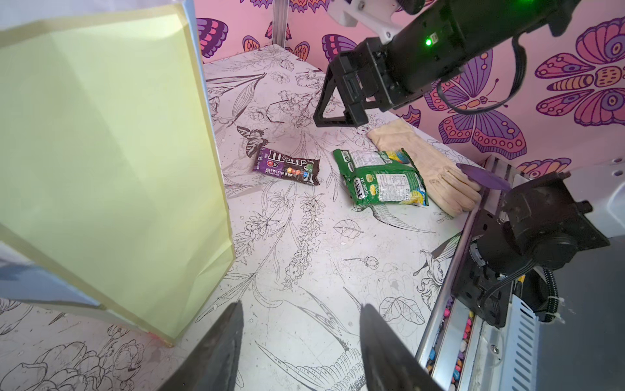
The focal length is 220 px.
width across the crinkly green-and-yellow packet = 14.4 cm
